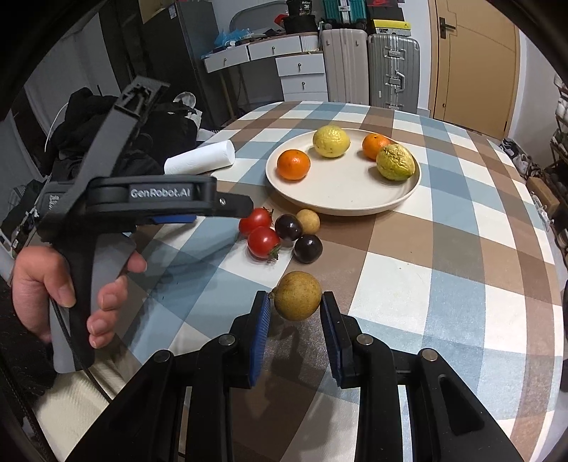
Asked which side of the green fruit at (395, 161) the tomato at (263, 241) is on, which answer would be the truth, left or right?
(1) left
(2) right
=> 1
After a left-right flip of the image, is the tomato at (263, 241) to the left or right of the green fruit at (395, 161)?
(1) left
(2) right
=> 2
